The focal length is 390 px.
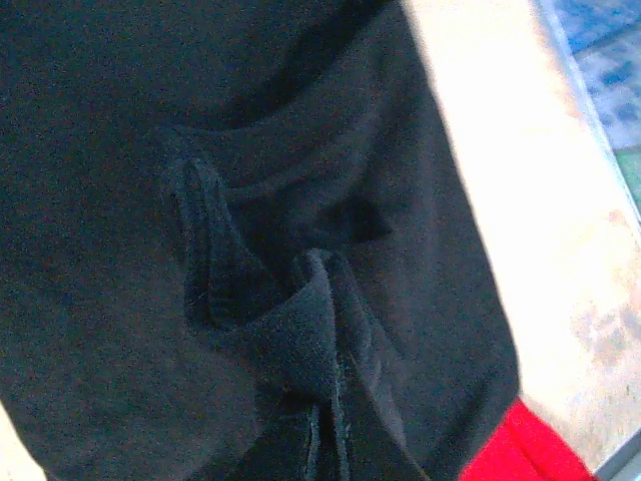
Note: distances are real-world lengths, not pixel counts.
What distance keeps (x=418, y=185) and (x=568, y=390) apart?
17.4 centimetres

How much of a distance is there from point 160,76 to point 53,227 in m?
0.070

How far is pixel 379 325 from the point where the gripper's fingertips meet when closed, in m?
0.071

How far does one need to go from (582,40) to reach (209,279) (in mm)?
305

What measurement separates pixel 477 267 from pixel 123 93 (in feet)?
0.554

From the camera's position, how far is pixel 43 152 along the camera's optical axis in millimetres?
141

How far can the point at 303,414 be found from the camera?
0.211 feet

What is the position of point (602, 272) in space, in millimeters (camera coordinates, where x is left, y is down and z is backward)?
(-177, 21, -244)

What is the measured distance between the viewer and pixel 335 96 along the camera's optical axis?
16.3 centimetres

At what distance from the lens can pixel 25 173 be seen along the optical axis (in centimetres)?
13.9

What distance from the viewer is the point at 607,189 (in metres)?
0.243

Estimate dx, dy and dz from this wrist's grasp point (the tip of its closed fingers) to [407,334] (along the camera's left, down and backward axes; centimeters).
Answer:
(-3.6, 0.8, -7.2)

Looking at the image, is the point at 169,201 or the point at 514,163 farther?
the point at 514,163

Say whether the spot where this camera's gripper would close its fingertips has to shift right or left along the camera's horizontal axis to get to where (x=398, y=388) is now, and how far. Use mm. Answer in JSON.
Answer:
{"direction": "right", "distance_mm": 32}

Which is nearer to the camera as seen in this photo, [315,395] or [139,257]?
[315,395]

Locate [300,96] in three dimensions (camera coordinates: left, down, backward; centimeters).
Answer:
(0.8, -5.8, -16.2)

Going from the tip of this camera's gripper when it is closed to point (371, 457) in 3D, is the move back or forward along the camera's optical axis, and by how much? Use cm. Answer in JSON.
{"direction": "back", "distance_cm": 4.2}

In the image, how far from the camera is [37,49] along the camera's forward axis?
0.142 meters

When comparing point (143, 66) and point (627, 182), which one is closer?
point (143, 66)

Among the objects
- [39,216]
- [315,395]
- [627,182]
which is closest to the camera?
[315,395]

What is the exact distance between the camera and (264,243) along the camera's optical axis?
0.508 feet

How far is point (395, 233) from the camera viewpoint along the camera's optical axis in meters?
0.167

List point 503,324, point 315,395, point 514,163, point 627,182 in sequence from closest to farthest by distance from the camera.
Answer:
1. point 315,395
2. point 503,324
3. point 514,163
4. point 627,182

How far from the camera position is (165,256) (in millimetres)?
151

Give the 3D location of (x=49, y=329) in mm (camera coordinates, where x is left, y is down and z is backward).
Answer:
(97, 32, -138)

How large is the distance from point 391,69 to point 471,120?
0.067m

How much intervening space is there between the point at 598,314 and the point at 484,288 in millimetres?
118
